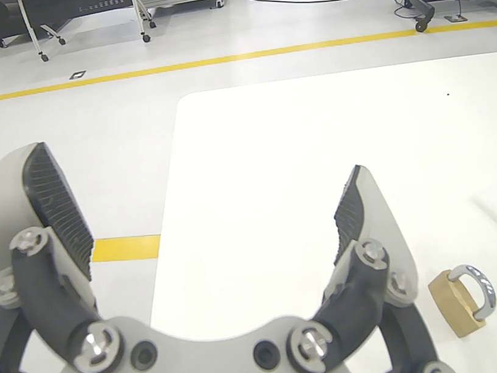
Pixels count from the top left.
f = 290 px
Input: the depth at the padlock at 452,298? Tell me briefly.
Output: The distance between the lens and the padlock at 452,298 is 0.22 m.
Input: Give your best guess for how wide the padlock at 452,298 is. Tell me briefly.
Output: The span of the padlock at 452,298 from edge to edge is 0.05 m.
